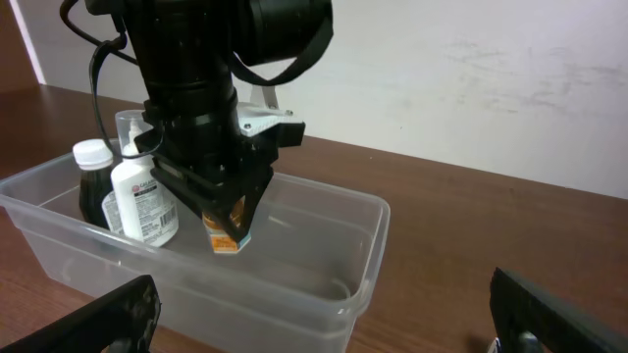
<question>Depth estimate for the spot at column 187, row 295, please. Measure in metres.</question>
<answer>About 0.213 metres from the camera.</answer>
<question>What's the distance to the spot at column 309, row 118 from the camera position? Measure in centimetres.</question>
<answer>The depth is 66.4 centimetres.</answer>
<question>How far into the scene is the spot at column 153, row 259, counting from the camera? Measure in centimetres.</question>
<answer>20.7 centimetres.</answer>
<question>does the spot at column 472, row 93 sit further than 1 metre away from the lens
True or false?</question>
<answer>false</answer>
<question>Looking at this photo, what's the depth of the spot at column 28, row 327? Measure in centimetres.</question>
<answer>I'd say 26.1 centimetres.</answer>
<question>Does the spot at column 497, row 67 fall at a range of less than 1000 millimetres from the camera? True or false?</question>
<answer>true</answer>
